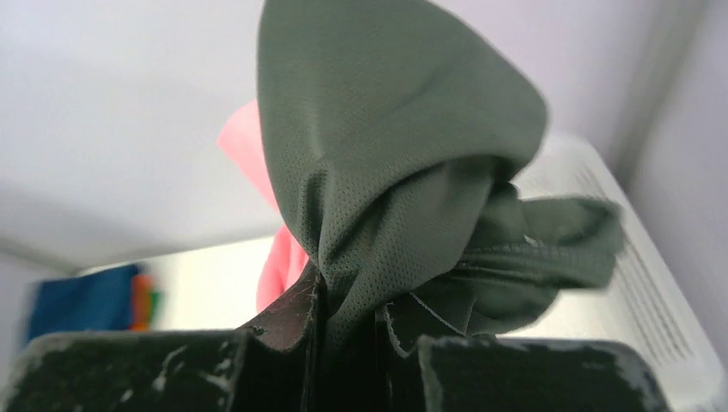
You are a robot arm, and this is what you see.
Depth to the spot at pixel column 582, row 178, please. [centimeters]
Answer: 52.2 centimeters
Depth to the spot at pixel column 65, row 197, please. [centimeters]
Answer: 66.2 centimeters
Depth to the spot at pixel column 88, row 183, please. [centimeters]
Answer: 62.3 centimeters
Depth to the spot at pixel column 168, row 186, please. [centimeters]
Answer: 63.0 centimeters
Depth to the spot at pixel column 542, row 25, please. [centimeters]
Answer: 37.9 centimeters
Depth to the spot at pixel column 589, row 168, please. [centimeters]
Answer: 50.3 centimeters
